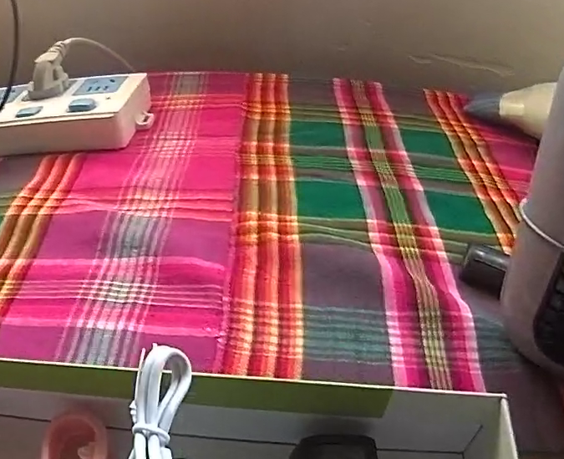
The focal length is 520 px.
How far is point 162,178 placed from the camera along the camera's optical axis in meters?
0.289

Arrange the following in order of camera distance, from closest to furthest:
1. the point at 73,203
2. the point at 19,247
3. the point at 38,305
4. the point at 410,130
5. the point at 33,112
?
the point at 38,305
the point at 19,247
the point at 73,203
the point at 33,112
the point at 410,130

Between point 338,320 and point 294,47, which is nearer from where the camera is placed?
point 338,320

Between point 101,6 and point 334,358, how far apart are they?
16.52 inches

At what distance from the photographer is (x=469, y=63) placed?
0.461m

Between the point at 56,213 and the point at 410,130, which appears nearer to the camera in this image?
the point at 56,213

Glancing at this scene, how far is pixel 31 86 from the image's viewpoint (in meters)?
0.333

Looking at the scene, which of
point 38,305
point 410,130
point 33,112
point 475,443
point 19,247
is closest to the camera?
point 475,443

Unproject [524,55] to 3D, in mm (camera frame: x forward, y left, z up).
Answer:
(445, -241, 178)

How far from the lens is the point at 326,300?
218 millimetres

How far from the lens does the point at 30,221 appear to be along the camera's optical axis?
0.253 metres

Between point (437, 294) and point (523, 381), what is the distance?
54 millimetres

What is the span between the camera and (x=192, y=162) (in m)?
0.306

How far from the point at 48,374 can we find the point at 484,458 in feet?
0.465

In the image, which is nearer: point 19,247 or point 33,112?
point 19,247

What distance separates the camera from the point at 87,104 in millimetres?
311

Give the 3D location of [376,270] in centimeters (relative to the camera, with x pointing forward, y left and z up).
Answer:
(23.2, -4.3, -1.7)

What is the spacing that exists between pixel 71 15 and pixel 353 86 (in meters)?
0.279

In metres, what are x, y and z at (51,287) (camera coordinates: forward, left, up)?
(0.216, 0.104, -0.024)

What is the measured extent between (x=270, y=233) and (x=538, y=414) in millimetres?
147

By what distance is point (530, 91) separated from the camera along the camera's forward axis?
0.364 meters

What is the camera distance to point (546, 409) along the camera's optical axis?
180 mm

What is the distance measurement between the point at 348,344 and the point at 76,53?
0.422 metres
